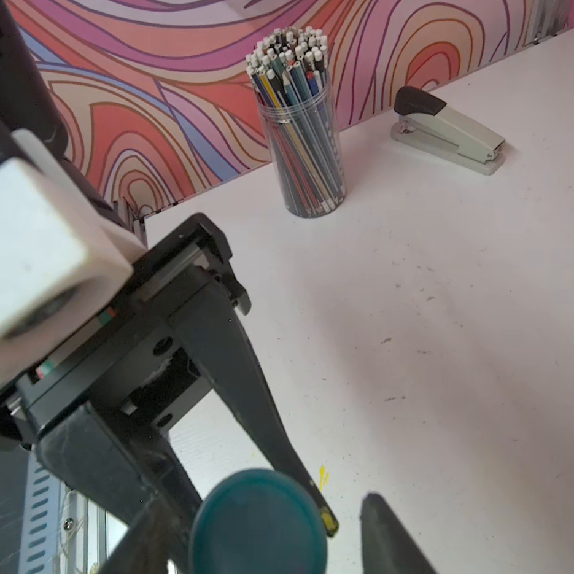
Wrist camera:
> From the viewpoint of someone standing in front of the camera but facing away from the lens, on which side, right or left, does the grey stapler sit relative to the teal lid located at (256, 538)?
right
> Trading the positions of the grey stapler and the teal lid, which of them, the grey stapler or the teal lid, moves to the right?
the teal lid
> Rejecting the object shown higher in the frame, which of the teal lid or the grey stapler would be chosen?
the teal lid
> Were both items moved onto the same ray from the camera without changing their distances, which would be the occluder, the teal lid or the grey stapler?
the teal lid
> Does the grey stapler fall short of being as far from the camera as the teal lid?
no
> Reading the picture upward from its lower edge, which comes last, the teal lid or the grey stapler?
the grey stapler
